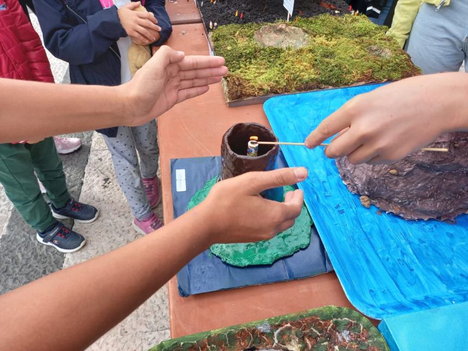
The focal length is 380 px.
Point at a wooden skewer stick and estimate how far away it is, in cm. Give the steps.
Position in the image: (325, 145)
Edges: (257, 143), (448, 149)
Span in pixels = √((448 − 257)² + (149 − 143)²) = 191 px
Physical span ≈ 25.1 cm
Distance = focal length × physical span ÷ span in pixels = 380 × 25.1 ÷ 191 = 49.9 cm
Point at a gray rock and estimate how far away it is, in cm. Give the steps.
Position in the image: (281, 36)
Edges: (254, 34), (308, 38)
Span in pixels = √((308 − 254)² + (38 − 34)²) = 54 px
Physical span ≈ 12.6 cm
Distance = focal length × physical span ÷ span in pixels = 380 × 12.6 ÷ 54 = 88.7 cm
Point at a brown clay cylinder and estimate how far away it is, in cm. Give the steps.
Position in the image: (246, 162)
Edges: (231, 127), (281, 200)
Span in pixels = √((281 − 231)² + (200 − 127)²) = 88 px
Physical span ≈ 11.7 cm
Distance = focal length × physical span ÷ span in pixels = 380 × 11.7 ÷ 88 = 50.5 cm
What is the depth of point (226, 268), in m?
0.515
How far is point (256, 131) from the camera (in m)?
0.513
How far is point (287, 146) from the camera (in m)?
0.668
